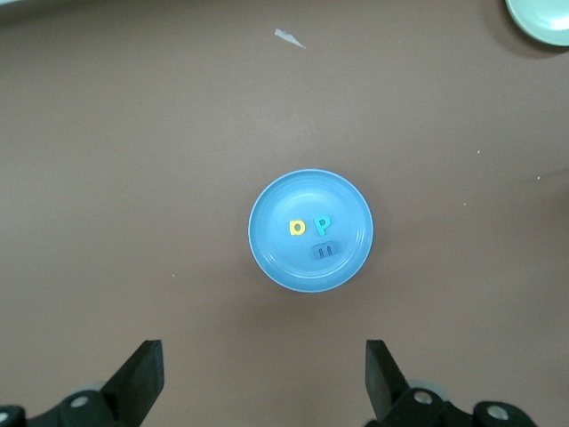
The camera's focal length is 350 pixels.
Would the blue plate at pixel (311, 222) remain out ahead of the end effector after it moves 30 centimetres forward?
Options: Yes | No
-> Yes
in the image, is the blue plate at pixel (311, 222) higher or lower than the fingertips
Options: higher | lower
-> higher
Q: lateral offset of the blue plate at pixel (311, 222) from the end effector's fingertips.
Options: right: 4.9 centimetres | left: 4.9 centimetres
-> right: 4.9 centimetres
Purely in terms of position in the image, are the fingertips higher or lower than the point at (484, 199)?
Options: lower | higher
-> lower
